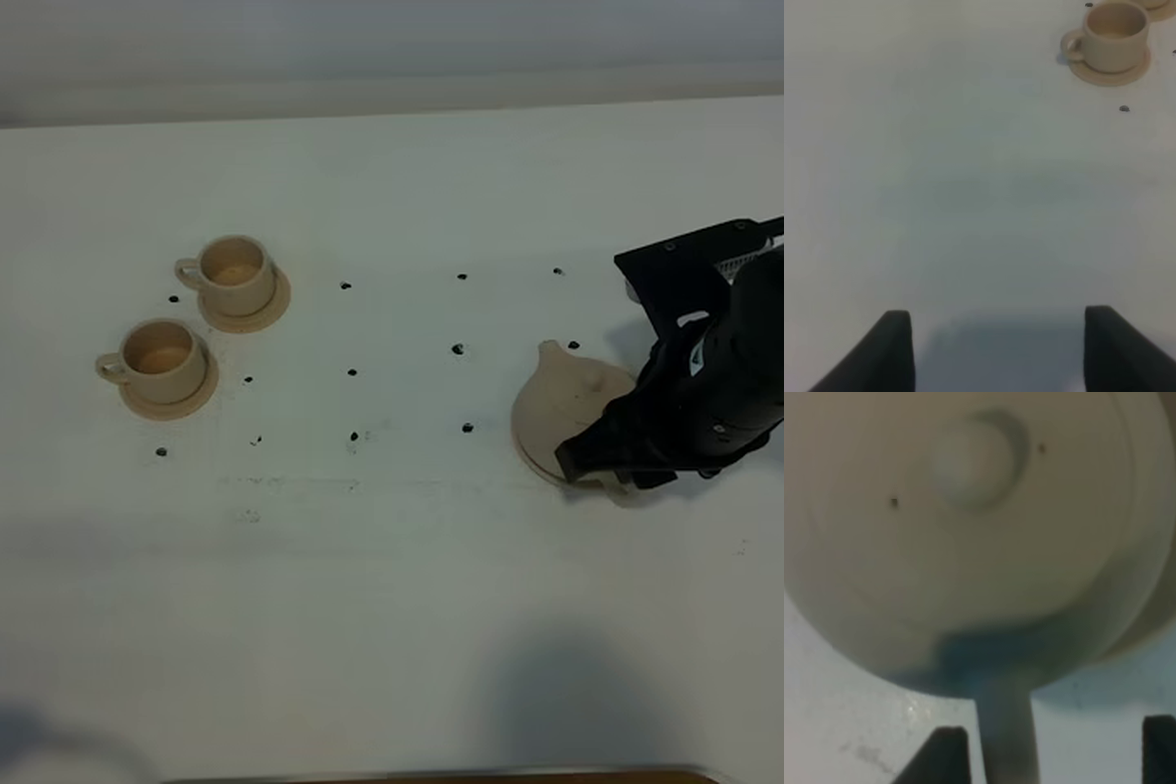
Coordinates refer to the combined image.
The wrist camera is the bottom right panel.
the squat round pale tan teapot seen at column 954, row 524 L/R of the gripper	Left
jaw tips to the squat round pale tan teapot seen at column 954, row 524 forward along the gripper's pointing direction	12 millimeters
